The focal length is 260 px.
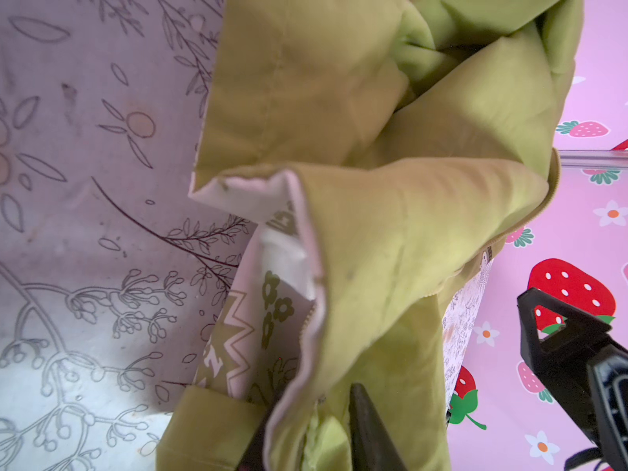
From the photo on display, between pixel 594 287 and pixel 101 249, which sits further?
pixel 594 287

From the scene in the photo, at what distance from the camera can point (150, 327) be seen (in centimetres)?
11.3

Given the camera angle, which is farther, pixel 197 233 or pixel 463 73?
pixel 463 73

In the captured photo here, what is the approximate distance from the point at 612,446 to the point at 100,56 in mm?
302

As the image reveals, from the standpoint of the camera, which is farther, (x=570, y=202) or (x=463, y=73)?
(x=570, y=202)

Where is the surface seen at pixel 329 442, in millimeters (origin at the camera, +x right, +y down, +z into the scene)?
(4, 51, 67)

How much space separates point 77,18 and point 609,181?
38.68 inches

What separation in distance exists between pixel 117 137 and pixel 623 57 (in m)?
0.71

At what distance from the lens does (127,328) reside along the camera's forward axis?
0.353 ft

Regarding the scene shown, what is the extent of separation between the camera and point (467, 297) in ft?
1.84

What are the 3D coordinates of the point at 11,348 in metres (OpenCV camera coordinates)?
(-0.096, 0.034, 0.086)

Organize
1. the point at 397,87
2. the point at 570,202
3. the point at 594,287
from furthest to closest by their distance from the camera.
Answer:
the point at 570,202 > the point at 594,287 > the point at 397,87

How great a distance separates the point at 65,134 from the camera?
86mm

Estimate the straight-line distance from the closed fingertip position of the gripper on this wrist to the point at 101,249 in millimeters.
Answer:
94

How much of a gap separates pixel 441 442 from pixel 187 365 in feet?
0.43

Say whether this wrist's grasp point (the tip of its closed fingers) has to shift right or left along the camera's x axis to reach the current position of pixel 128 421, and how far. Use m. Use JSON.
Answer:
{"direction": "left", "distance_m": 0.083}

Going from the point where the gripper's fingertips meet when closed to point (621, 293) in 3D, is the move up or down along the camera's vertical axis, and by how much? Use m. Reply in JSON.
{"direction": "down", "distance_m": 0.069}

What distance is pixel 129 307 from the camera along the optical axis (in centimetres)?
10.6

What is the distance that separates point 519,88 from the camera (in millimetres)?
164

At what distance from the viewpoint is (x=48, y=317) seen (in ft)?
0.30

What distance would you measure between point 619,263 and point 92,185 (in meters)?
0.94

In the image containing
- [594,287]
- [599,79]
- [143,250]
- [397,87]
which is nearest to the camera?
[143,250]

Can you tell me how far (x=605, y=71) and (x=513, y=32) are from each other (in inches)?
21.06

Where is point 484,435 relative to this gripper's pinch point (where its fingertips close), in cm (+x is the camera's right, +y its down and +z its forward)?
(45.8, 45.1, 57.8)

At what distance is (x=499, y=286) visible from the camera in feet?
2.38

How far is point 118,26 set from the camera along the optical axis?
0.295 ft

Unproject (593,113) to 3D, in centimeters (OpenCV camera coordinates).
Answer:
(59.4, -24.2, 54.9)
